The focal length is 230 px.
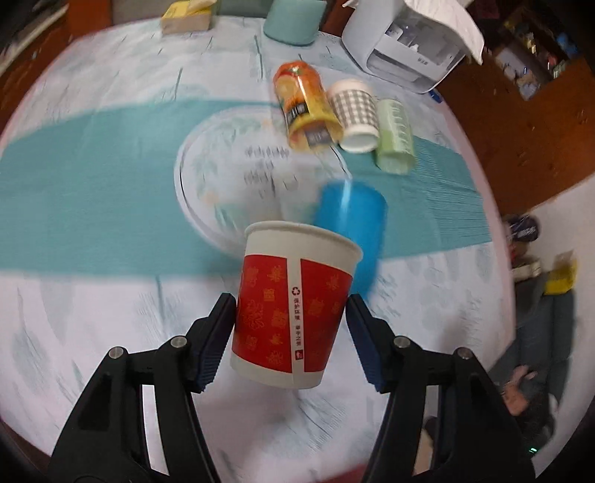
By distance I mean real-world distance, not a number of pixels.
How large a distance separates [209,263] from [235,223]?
5.0 centimetres

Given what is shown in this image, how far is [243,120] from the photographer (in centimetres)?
27.9

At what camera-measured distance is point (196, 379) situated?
2.42 inches

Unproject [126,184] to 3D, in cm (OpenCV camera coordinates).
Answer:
(-18.8, -5.8, 20.6)

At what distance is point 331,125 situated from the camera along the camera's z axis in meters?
0.254

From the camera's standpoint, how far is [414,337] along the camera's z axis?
0.263 metres

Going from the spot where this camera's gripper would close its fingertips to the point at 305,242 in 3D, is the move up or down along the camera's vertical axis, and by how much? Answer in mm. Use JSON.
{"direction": "up", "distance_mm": 31}

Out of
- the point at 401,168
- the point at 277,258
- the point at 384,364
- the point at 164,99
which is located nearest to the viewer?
the point at 384,364

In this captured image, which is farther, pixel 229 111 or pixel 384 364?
pixel 229 111

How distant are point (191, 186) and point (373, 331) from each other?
0.740ft

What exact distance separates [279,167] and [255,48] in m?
0.313

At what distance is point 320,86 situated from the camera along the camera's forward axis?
0.263m

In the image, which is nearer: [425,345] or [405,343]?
[405,343]

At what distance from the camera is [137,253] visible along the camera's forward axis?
7.59 inches

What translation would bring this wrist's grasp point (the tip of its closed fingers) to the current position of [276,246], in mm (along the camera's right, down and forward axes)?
(-7, -29, -26)

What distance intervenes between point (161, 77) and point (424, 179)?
49.6cm

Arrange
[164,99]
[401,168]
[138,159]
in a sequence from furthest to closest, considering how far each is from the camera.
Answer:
[401,168] → [164,99] → [138,159]

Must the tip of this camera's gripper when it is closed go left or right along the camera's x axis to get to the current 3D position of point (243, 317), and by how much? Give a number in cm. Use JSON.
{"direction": "left", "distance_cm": 2.4}

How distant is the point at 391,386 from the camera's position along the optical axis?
0.202 feet

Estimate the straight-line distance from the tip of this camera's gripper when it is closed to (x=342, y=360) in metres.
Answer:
0.154

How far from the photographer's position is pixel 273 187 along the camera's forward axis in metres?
0.263

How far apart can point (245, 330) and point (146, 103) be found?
13.09 inches

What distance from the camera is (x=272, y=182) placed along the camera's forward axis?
0.263m

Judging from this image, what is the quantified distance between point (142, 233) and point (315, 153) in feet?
0.781

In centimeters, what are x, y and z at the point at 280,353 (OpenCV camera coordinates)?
(-0.5, 5.6, 9.7)

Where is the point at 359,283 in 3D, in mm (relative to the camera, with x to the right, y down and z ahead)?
(63, 45, 205)

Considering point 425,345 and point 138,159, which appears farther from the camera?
point 425,345
